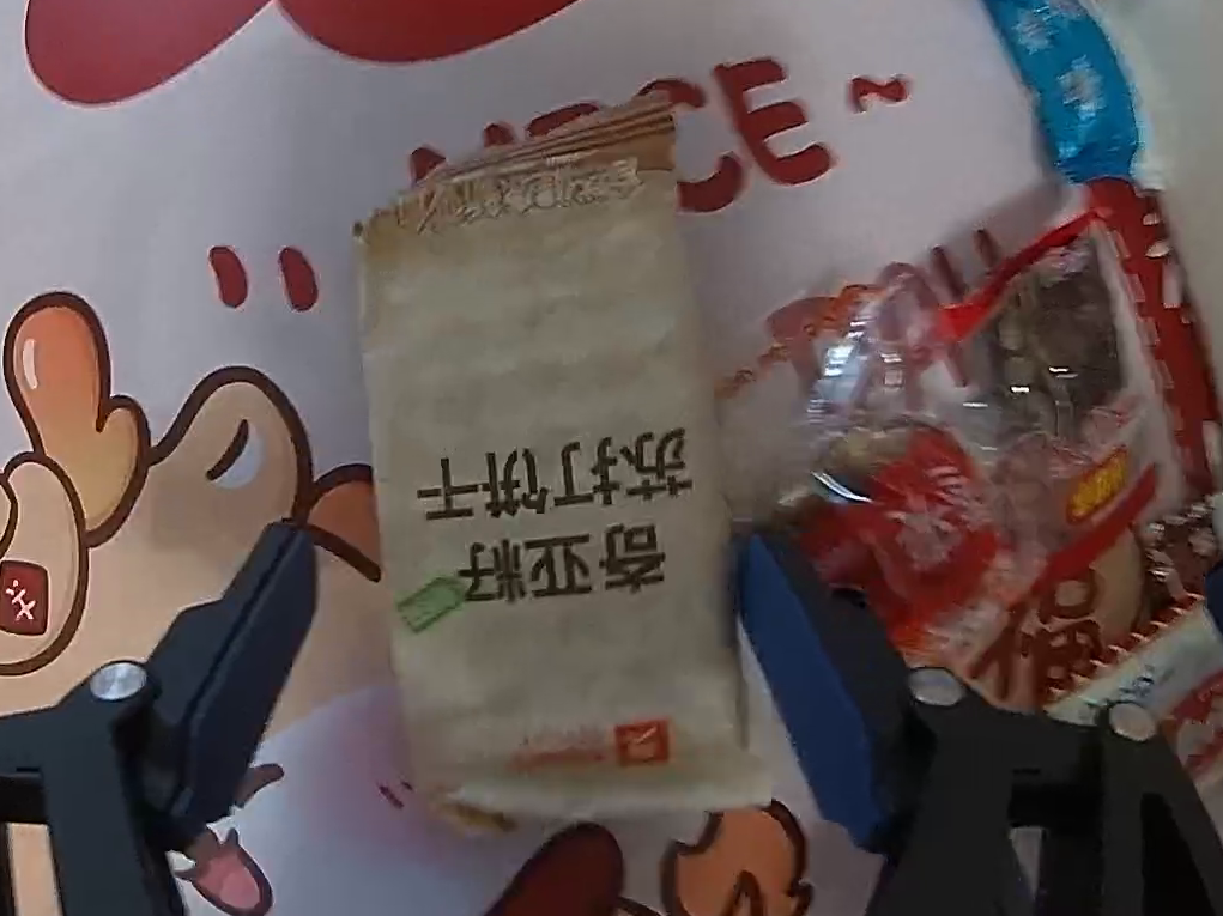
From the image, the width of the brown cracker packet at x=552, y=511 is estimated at 2in.
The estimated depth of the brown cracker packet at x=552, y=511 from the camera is 5in.
